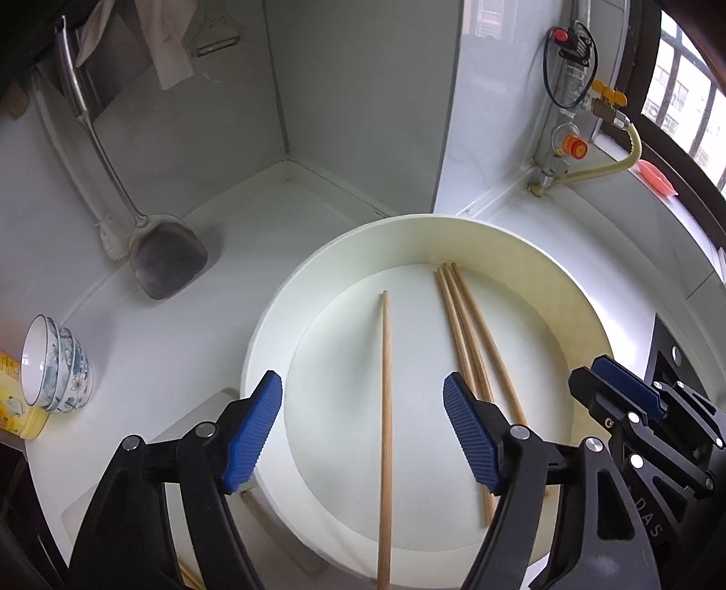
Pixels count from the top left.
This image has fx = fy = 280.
(1) What depth does the camera see the round cream basin located at (558, 282) at? Reply in plain English.
Solution: It's 21.4 centimetres away.
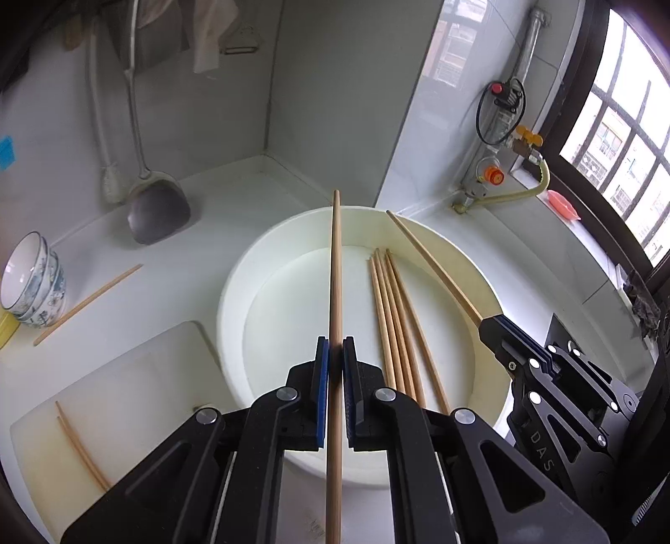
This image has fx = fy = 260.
(2) What depth does the camera see the cutting board located at (126, 377) at? Reply in plain English.
Solution: It's 18.9 centimetres away.
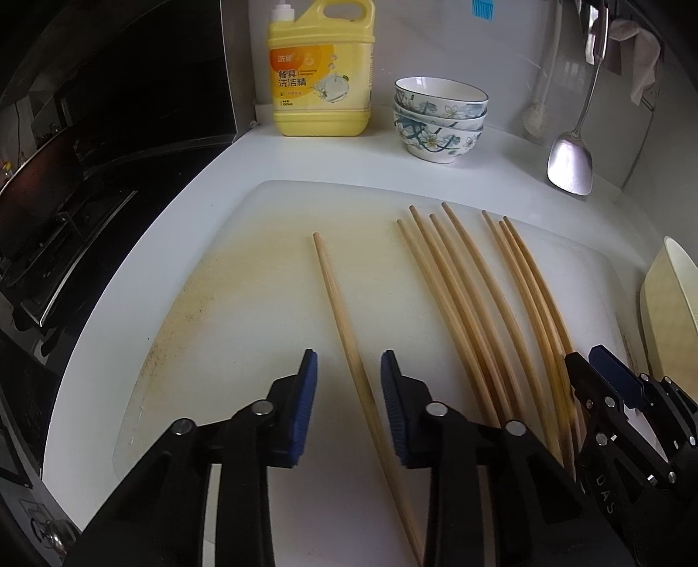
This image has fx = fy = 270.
(3) What depth does the camera see the lone chopstick located at (345, 323) at? Reply in plain English.
Solution: It's 14.6 centimetres away.
